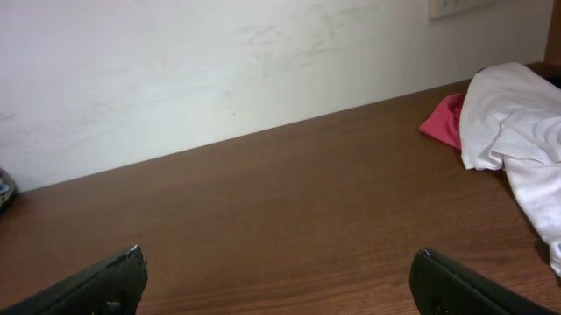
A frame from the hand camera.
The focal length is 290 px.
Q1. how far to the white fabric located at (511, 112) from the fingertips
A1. Approx. 434 mm

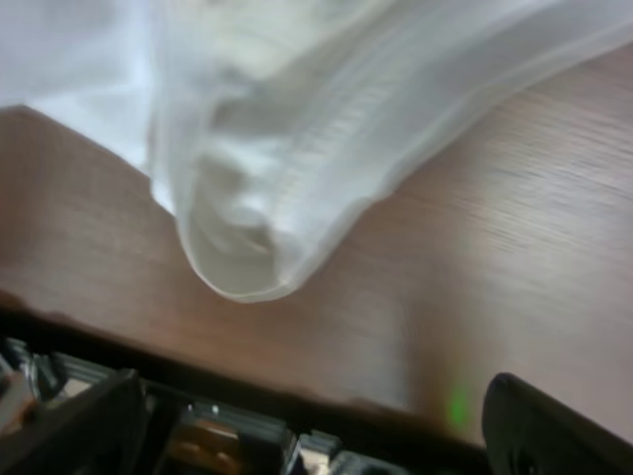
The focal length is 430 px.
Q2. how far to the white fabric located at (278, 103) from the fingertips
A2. Approx. 106 mm

